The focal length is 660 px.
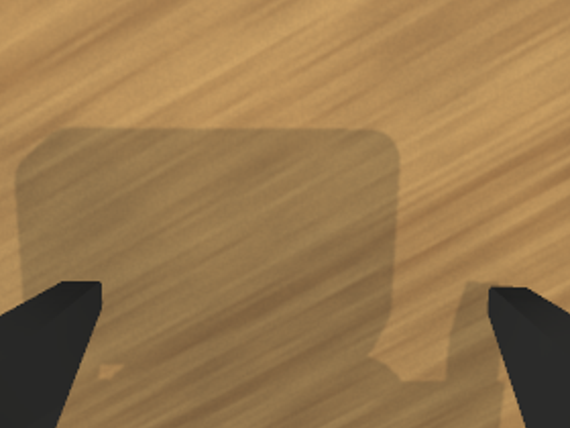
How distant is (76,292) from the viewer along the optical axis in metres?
0.124

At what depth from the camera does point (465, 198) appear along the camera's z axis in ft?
0.454

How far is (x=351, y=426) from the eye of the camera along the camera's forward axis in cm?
16.2

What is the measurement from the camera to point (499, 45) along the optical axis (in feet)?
0.409

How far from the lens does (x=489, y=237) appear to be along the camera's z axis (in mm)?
142

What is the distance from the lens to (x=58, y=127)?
0.134 meters

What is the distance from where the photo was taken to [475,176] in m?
0.136

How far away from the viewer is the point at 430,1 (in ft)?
0.399

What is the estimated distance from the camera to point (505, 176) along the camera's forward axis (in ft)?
0.447
